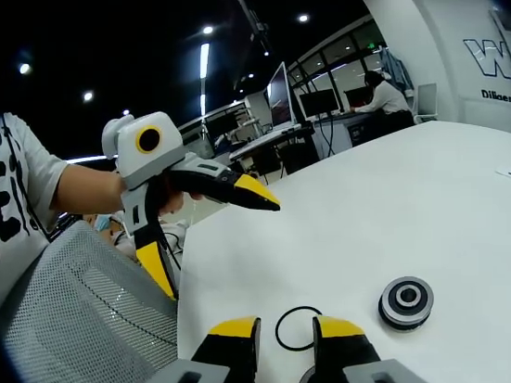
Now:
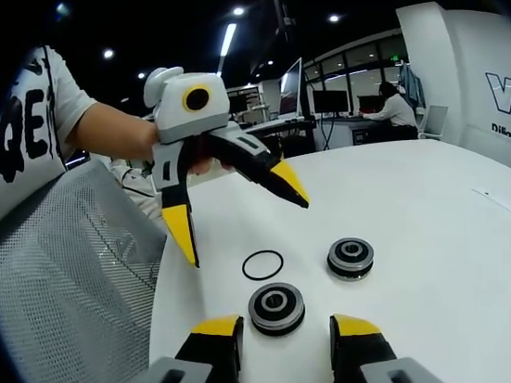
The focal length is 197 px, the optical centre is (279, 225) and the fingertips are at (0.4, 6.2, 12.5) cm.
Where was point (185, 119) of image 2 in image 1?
[143, 161]
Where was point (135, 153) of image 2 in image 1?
[112, 205]
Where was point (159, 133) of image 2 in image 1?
[124, 181]
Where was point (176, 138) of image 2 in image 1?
[140, 182]
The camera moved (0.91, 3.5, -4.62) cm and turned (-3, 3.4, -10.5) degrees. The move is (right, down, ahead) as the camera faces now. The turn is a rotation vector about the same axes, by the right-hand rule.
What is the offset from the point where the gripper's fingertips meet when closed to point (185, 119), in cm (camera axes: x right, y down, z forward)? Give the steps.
Match in image 1: (143, 161)
Lens distortion: too large to triangulate
Depth ≈ 15.1 cm
Right of the camera ≈ -8.9 cm
Down from the camera ≈ -10.1 cm
Offset = (right, down, depth) - fingertips = (-8.9, -10.1, 15.1) - (0.4, 6.2, 12.5) = (-9.3, -16.3, 2.6) cm
Between the fingers? no
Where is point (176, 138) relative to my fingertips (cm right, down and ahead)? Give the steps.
Match in image 1: (140, 182)
Lens distortion: too large to triangulate
Depth ≈ 16.1 cm
Right of the camera ≈ -10.1 cm
Down from the camera ≈ -8.6 cm
Offset = (right, down, depth) - fingertips = (-10.1, -8.6, 16.1) - (0.4, 6.2, 12.5) = (-10.5, -14.8, 3.6) cm
Between the fingers? no
